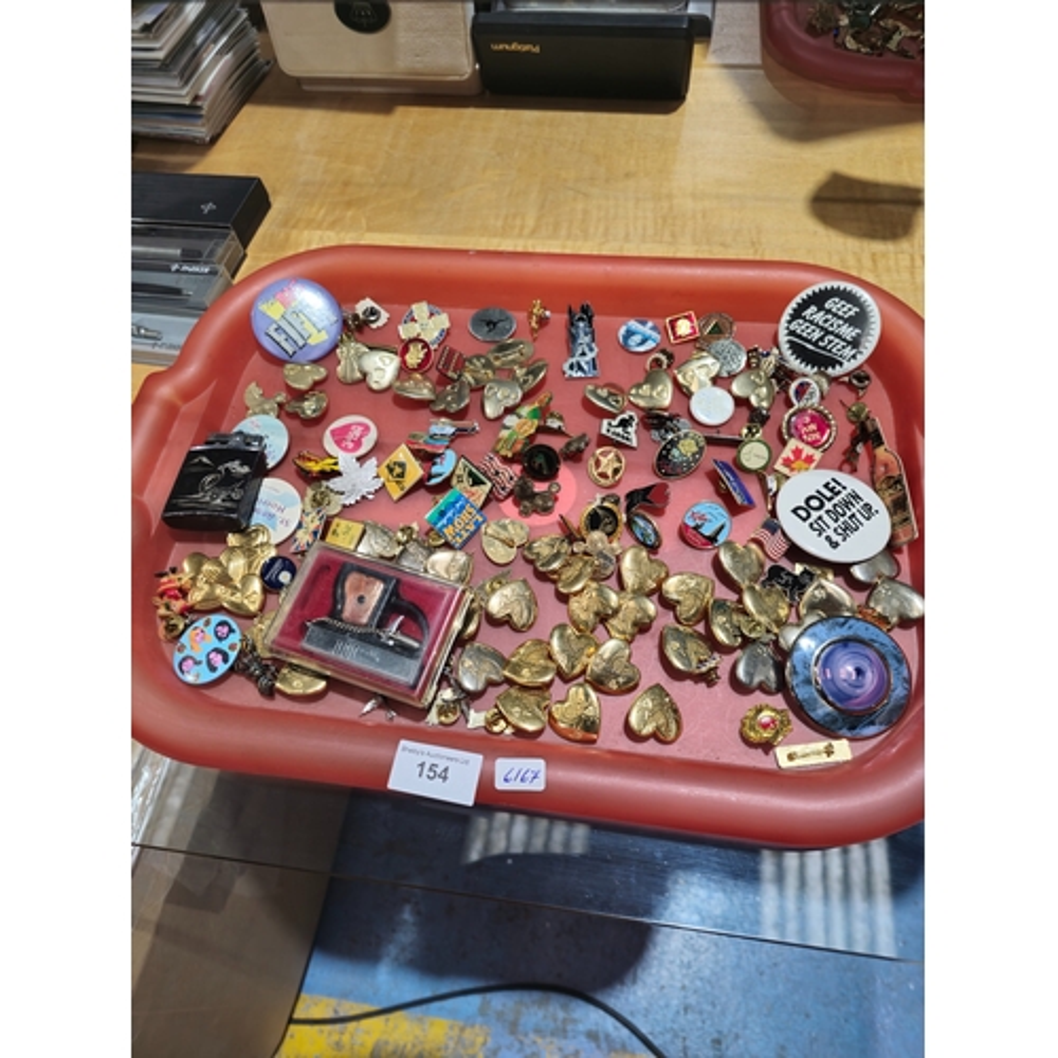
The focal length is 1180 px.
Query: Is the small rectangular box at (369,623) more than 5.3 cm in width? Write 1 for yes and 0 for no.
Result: 1
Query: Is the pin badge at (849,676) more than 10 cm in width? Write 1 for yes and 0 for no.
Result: 0
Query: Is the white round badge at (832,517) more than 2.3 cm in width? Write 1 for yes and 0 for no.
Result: 1
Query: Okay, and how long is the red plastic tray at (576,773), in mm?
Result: ~378 mm
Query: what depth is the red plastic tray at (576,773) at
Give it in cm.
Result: ~51.0 cm
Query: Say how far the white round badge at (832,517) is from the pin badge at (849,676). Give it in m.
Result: ~0.079 m
